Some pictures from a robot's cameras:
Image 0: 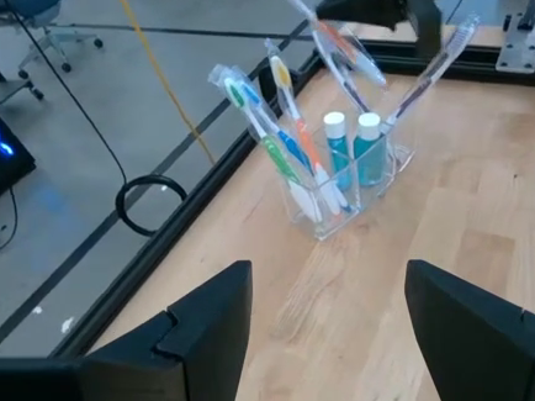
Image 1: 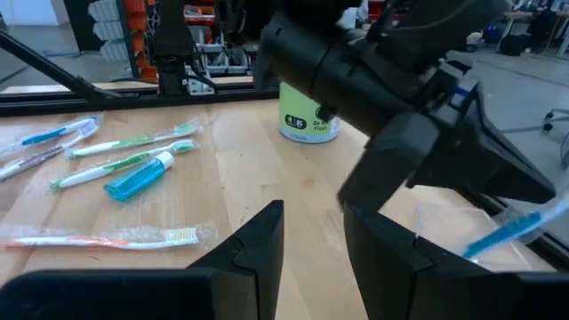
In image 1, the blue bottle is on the left.
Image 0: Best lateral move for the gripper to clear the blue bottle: left.
